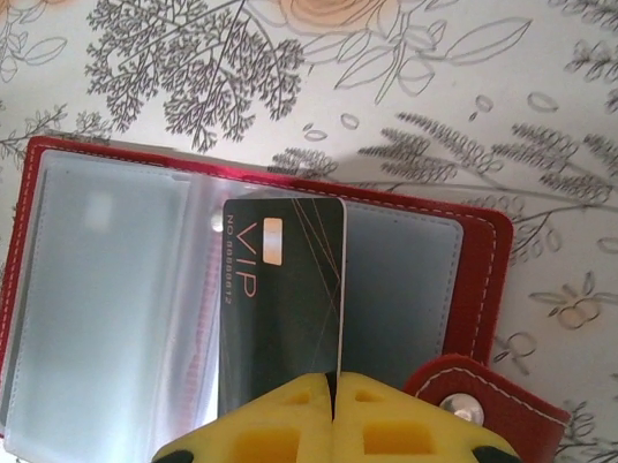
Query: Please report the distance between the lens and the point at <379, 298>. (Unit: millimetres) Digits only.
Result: 113
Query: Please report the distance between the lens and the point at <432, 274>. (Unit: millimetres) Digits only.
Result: 108
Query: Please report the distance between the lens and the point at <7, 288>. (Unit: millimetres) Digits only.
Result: 166
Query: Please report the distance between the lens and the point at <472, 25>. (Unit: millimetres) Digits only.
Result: 110
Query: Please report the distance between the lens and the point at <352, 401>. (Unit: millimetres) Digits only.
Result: 78
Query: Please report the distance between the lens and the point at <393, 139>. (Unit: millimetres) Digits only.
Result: 117
